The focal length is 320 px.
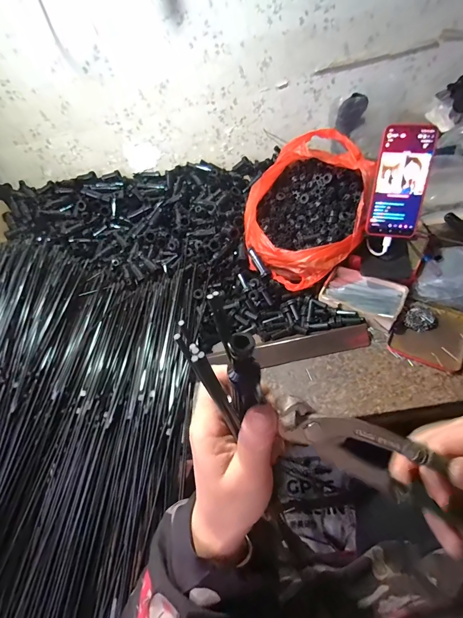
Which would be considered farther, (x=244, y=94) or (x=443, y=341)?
(x=244, y=94)

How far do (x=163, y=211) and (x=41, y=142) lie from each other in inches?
12.92

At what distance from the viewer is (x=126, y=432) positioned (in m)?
0.462

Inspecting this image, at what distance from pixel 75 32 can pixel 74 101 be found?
0.408 feet

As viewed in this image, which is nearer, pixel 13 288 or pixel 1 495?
pixel 1 495

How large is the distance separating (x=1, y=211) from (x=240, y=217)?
1.953 feet

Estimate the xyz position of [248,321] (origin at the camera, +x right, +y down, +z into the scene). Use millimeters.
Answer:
(30, 22, 566)

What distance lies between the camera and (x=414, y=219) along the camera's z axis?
51.6 centimetres

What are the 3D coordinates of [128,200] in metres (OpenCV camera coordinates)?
(-0.256, -0.268, 0.790)

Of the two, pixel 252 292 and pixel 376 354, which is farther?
pixel 252 292

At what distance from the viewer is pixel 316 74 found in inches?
27.69

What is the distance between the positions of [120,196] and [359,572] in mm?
830

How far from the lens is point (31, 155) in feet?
2.545

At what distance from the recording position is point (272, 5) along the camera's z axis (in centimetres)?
60.6

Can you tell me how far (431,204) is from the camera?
0.684 meters

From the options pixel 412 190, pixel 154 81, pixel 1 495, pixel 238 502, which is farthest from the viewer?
pixel 154 81

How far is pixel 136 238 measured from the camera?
2.377 ft

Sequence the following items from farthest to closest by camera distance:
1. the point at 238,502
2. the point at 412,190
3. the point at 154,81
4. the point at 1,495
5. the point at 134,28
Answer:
the point at 154,81 → the point at 134,28 → the point at 412,190 → the point at 1,495 → the point at 238,502

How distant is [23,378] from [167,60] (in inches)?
26.27

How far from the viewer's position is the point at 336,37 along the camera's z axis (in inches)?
25.78

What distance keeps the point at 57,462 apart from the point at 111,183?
2.140ft

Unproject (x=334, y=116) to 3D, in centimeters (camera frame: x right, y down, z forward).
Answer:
(22.1, -41.4, 68.6)

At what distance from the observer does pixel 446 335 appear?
51.2cm
